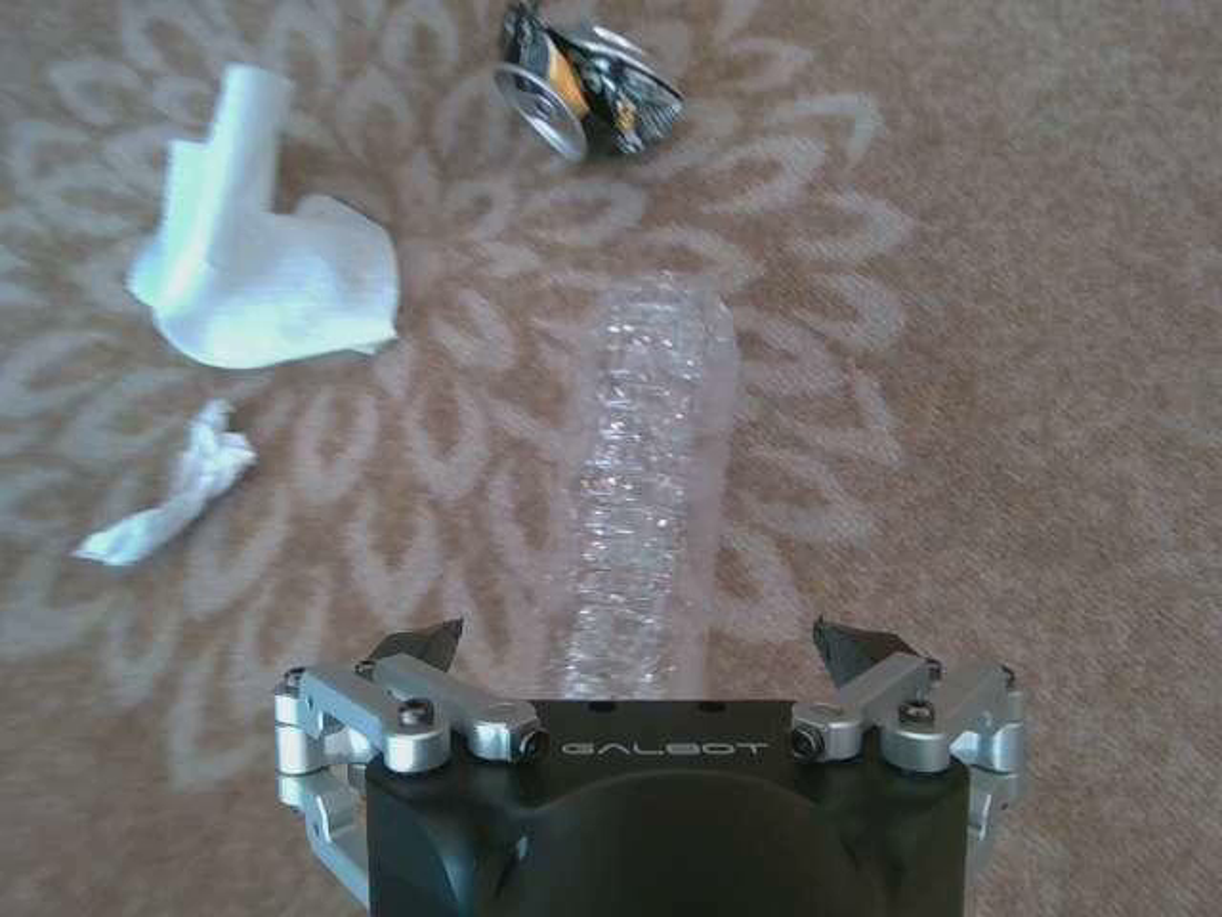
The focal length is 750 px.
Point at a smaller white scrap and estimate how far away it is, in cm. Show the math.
Position in the image: (214, 459)
Edge pixels: (112, 564), (230, 432)
Apparent size = sqrt((230 - 112)^2 + (564 - 432)^2) = 177 px
Real size ≈ 7.3 cm
Distance from the camera = focal length * real size / apparent size = 750 * 7.3 / 177 = 30.9 cm
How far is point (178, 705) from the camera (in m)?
0.29
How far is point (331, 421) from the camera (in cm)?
33.0
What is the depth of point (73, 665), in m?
0.30
